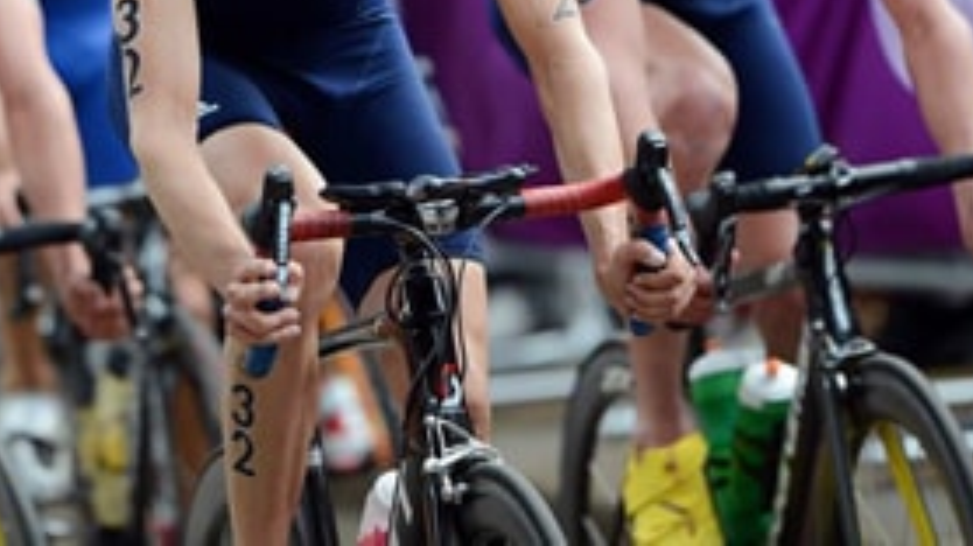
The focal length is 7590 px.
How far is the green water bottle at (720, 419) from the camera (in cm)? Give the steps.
Opposite edges: (757, 343), (714, 503)
Actual span ~ 33.2 cm
Span in the image = sqrt((757 - 714)**2 + (503 - 343)**2) = 166 px
Depth = focal length * actual span / span in the image = 7590 * 33.2 / 166 = 1518.0 cm
